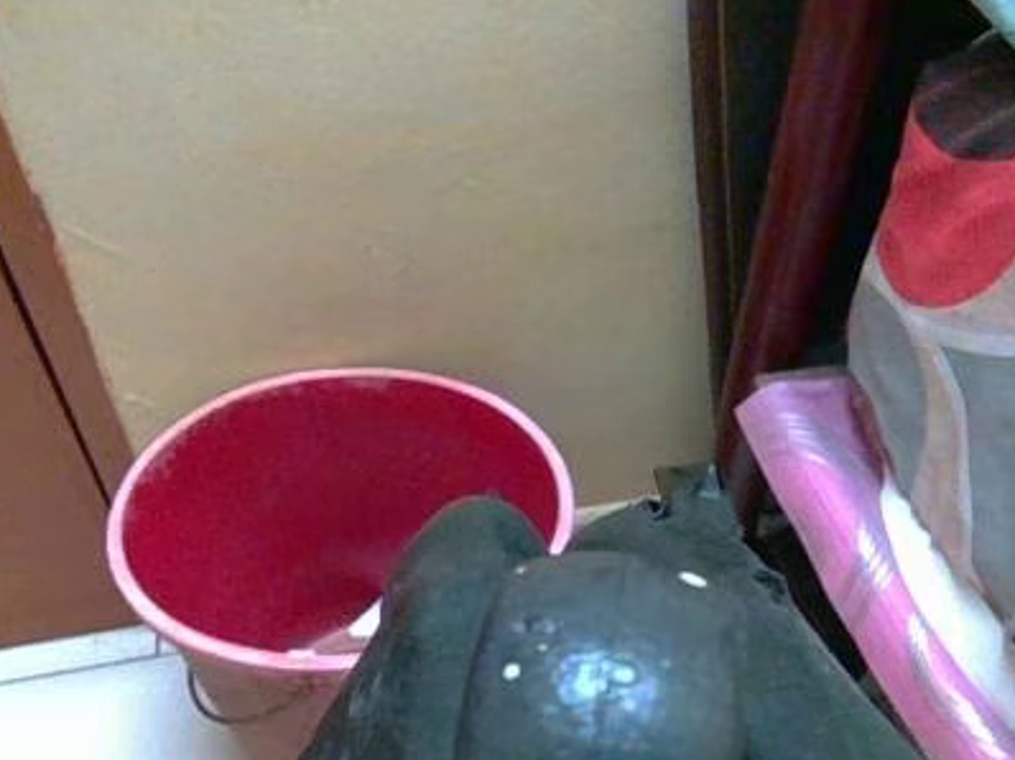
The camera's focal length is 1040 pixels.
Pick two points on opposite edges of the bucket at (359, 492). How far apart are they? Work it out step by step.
Real span ~ 26.4 cm
Edges: (179, 646), (478, 391)
Apparent span = sqrt((478 - 179)**2 + (646 - 391)**2) = 393 px
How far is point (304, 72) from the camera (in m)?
0.630
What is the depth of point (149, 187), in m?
0.669
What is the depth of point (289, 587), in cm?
84.5
